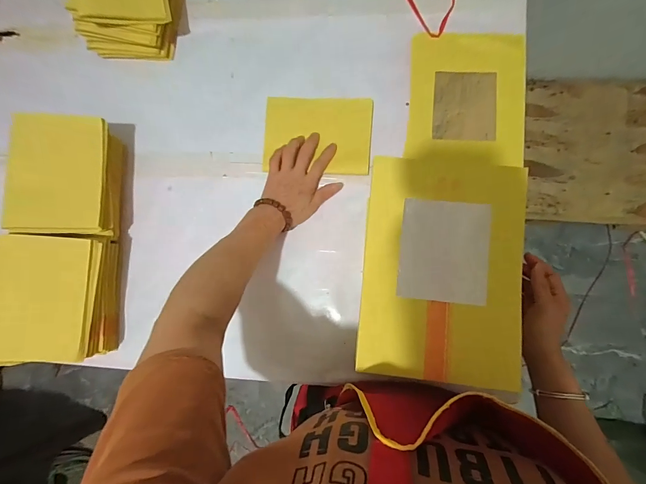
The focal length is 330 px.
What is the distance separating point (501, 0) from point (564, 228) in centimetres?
109.7

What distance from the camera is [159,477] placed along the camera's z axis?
6.95 inches

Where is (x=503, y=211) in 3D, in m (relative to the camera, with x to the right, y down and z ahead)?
(0.187, -0.031, 0.343)

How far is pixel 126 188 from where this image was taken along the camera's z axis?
534mm

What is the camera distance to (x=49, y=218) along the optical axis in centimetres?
49.6

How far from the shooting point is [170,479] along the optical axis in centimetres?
17.8

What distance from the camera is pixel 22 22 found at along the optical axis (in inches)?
23.53

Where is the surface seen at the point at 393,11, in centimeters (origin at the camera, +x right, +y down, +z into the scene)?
(11.3, -36.9, 54.4)

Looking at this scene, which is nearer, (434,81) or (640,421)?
(434,81)

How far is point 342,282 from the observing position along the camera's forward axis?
500 mm

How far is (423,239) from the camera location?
13.92 inches

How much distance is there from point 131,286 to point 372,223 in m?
0.399

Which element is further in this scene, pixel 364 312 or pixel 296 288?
pixel 296 288

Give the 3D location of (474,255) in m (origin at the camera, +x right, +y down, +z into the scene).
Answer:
(0.159, 0.015, 0.346)

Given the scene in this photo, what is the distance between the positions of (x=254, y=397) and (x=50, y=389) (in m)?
1.006

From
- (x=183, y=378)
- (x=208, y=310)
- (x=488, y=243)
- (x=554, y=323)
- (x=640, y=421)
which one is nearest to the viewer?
(x=183, y=378)

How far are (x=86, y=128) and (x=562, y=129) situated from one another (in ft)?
4.868

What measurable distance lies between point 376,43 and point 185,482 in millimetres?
618

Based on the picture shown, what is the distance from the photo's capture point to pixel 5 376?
1.450 m

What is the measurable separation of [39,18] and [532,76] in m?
1.607

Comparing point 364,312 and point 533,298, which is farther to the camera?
point 533,298

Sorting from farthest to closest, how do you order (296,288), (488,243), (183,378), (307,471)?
(296,288) > (488,243) > (183,378) > (307,471)

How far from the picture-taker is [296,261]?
0.497 meters
